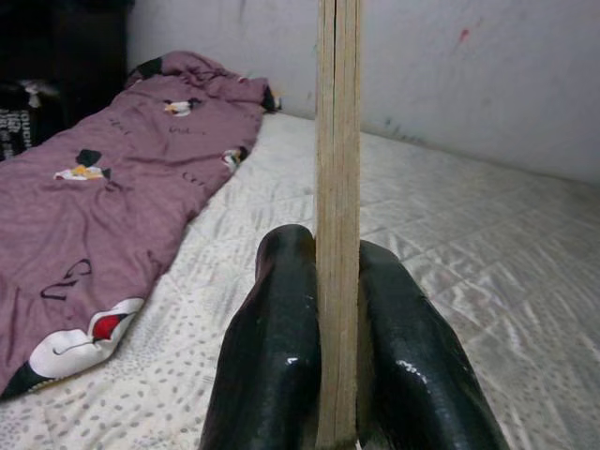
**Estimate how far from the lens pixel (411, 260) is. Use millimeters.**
About 734 millimeters

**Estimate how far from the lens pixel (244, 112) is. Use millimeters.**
About 1165 millimeters

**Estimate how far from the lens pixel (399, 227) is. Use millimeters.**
About 837 millimeters

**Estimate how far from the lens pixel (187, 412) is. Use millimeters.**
About 408 millimeters

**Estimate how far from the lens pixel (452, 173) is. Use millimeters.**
About 1203 millimeters

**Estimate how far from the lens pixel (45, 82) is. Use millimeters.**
About 1059 millimeters

